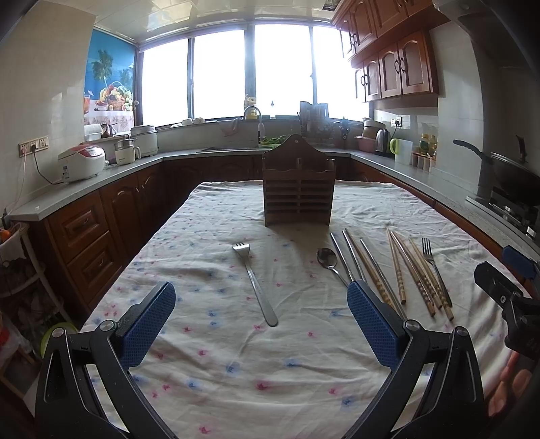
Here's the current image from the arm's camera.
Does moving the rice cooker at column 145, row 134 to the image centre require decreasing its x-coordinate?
No
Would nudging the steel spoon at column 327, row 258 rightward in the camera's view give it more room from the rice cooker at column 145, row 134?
Yes
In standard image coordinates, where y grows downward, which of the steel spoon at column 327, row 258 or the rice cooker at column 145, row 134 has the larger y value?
The steel spoon
